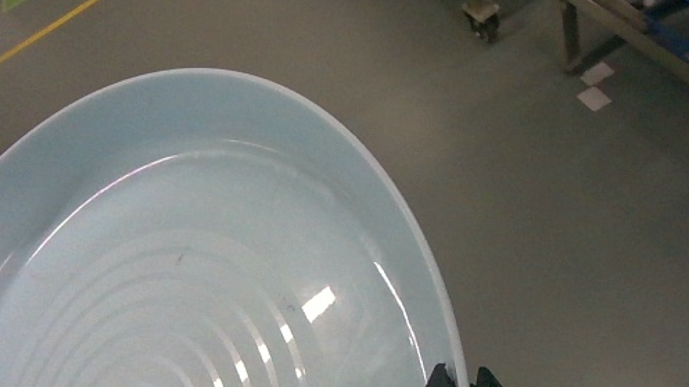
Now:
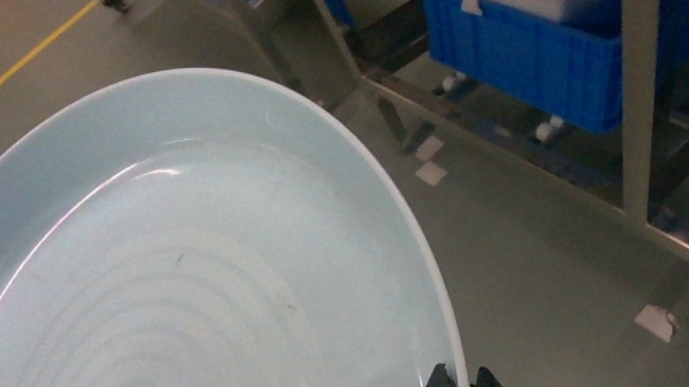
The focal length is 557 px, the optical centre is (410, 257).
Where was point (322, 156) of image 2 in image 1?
moved
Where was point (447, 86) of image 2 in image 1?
[648, 2]
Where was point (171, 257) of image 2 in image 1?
moved
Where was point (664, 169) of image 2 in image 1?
out of view
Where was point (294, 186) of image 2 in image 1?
moved
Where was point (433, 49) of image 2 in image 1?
out of view
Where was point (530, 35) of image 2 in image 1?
out of view
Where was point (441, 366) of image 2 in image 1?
on the gripper
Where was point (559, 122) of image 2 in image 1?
out of view
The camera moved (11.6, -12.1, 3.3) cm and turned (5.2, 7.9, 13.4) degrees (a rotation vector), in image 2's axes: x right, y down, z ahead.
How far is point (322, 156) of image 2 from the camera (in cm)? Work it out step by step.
In image 1: it moved, so can't triangulate
Estimated depth ≈ 12.4 cm
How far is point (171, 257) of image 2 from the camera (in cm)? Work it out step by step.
In image 1: it moved, so can't triangulate
Estimated depth ≈ 14.5 cm
